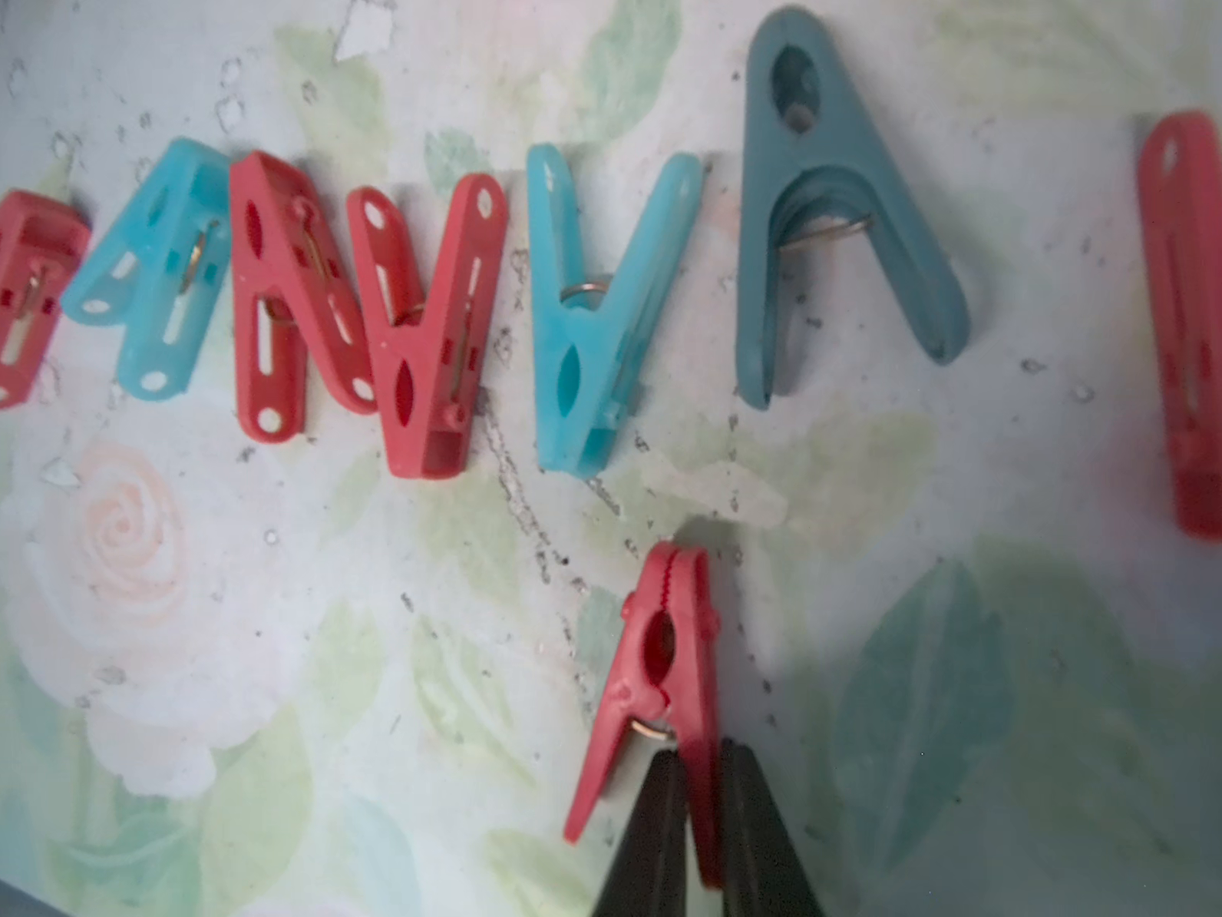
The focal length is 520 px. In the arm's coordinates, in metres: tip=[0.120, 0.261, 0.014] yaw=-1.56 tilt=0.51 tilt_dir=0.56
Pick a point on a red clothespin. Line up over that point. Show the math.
Red clothespin: pixel (661, 673)
Going straight down, the gripper lands at: (700, 751)
Offset right in the picture ≈ -0.005 m
Offset up in the picture ≈ 0.017 m
Picture right, in the arm's axes = (cos(yaw), sin(yaw)) = (cos(-1.56), sin(-1.56)) = (0.011, -1.000)
Picture up, in the arm's axes = (-sin(yaw), cos(yaw)) = (1.000, 0.011)
Move = offset right × picture right + offset up × picture up = -0.005 × (0.011, -1.000) + 0.017 × (1.000, 0.011) = (0.017, 0.005) m
New position = tip + move = (0.120, 0.261) + (0.017, 0.005) = (0.137, 0.266) m
Length of the move = √(0.017² + 0.005²) = 0.018 m
Lined up before the move (within 0.02 m)? 0.018 < 0.02, so yes
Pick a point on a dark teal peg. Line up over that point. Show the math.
Dark teal peg: pixel (833, 211)
Going straight down, the gripper lands at: (700, 751)
Offset right in the picture ≈ 0.023 m
Offset up in the picture ≈ 0.091 m
Picture right, in the arm's axes = (cos(yaw), sin(yaw)) = (cos(-1.56), sin(-1.56)) = (0.011, -1.000)
Picture up, in the arm's axes = (-sin(yaw), cos(yaw)) = (1.000, 0.011)
Move = offset right × picture right + offset up × picture up = 0.023 × (0.011, -1.000) + 0.091 × (1.000, 0.011) = (0.091, -0.022) m
New position = tip + move = (0.120, 0.261) + (0.091, -0.022) = (0.211, 0.239) m
Length of the move = √(0.091² + (-0.022)²) = 0.094 m
Lined up before the move (within 0.02 m)? 0.094 ≥ 0.02, so no
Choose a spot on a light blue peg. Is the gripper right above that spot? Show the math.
Light blue peg: pixel (602, 316)
Going straight down, the gripper lands at: (700, 751)
Offset right in the picture ≈ -0.014 m
Offset up in the picture ≈ 0.075 m
Picture right, in the arm's axes = (cos(yaw), sin(yaw)) = (cos(-1.56), sin(-1.56)) = (0.011, -1.000)
Picture up, in the arm's axes = (-sin(yaw), cos(yaw)) = (1.000, 0.011)
Move = offset right × picture right + offset up × picture up = -0.014 × (0.011, -1.000) + 0.075 × (1.000, 0.011) = (0.075, 0.015) m
New position = tip + move = (0.120, 0.261) + (0.075, 0.015) = (0.195, 0.276) m
Length of the move = √(0.075² + 0.015²) = 0.076 m
Lined up (within 0.02 m)? 0.076 ≥ 0.02, so no
